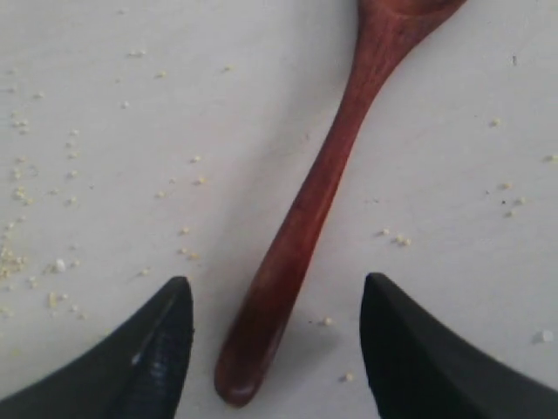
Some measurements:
**Distance the end effector must still advance to draw even with the wooden spoon at (x=336, y=157)?**
1.1 inches ahead.

**Up or down from the gripper's aim in the wrist cam: how far to the wooden spoon at (x=336, y=157)?**
You need 1.4 inches up.

**How big is the sideways gap from the hand to the wooden spoon at (x=336, y=157), and which way?**
About 0.8 inches right.

